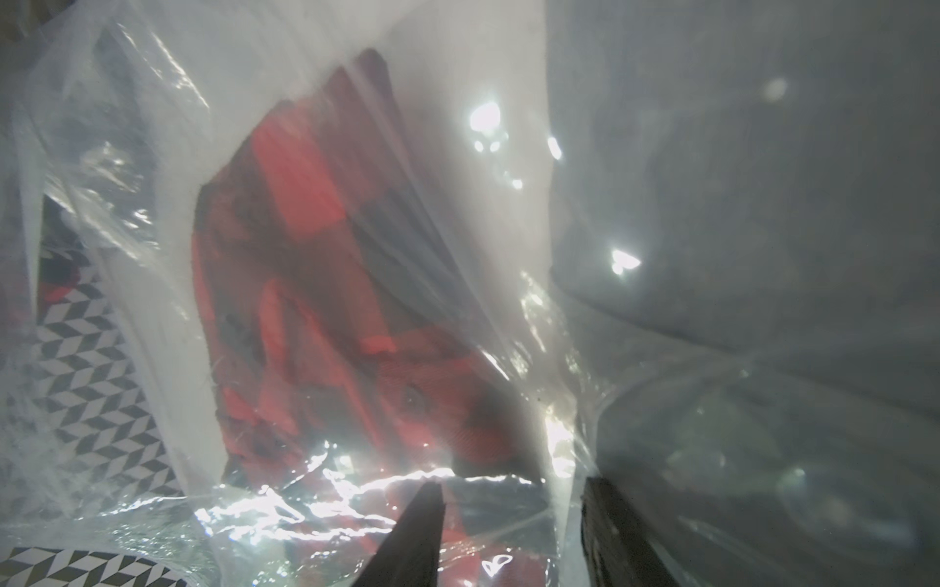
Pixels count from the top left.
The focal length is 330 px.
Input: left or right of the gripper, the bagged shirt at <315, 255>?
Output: It's left for the bagged shirt at <315, 255>.
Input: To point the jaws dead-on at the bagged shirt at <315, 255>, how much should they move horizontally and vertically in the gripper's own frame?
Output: Move 2.4in left and 1.8in up.
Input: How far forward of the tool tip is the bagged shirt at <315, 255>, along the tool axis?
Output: Around 2.1in forward.
